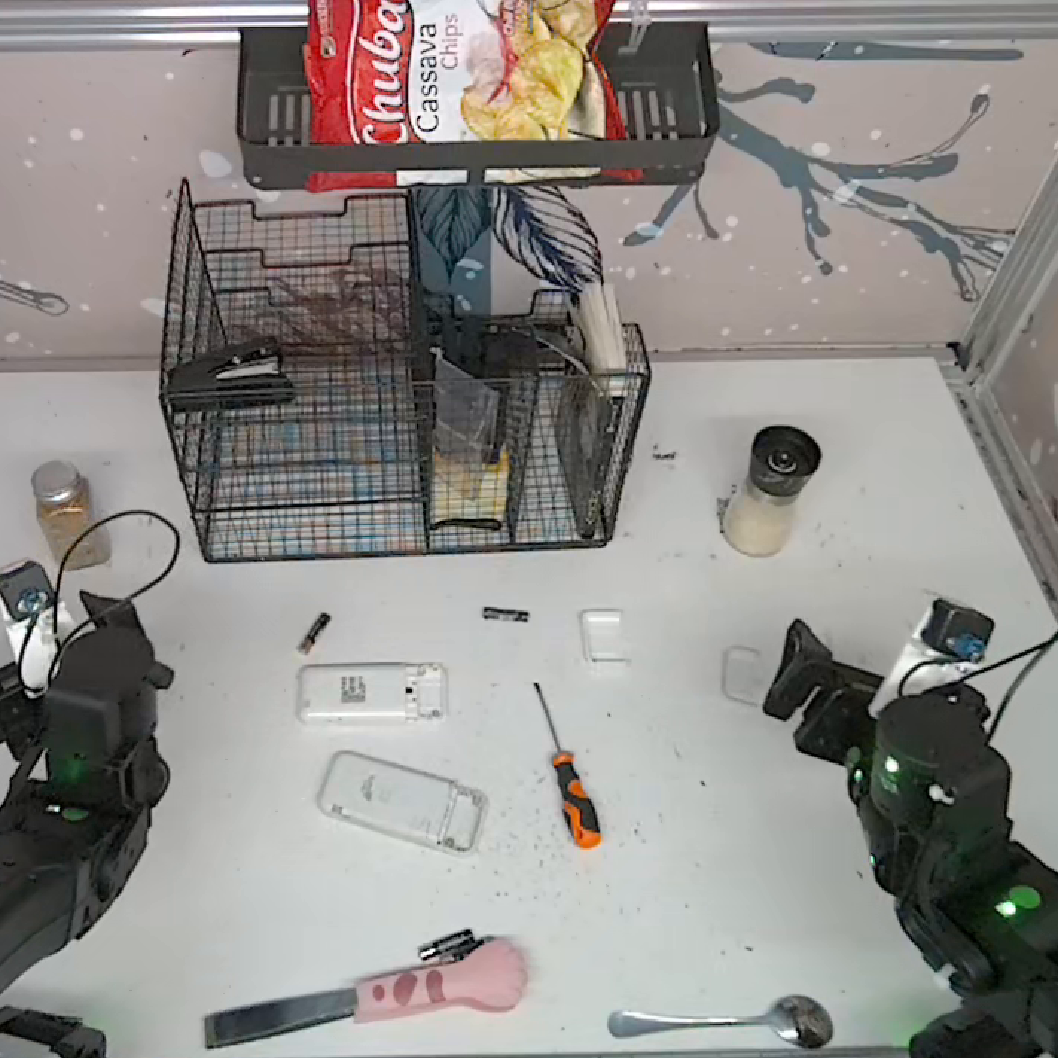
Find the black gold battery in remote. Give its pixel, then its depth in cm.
(454, 947), 82.2 cm
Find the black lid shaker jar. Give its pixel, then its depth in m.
(781, 460), 0.992 m
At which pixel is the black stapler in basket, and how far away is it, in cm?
(232, 378), 91.1 cm
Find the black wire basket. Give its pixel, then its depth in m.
(305, 401), 0.887 m
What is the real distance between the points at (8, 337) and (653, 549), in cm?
76.3
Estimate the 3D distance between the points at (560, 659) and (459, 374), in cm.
27.5
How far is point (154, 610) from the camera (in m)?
1.028
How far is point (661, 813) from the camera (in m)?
0.897
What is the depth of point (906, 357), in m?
1.236
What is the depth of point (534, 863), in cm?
87.6
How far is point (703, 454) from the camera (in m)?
1.150
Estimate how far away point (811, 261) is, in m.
1.191
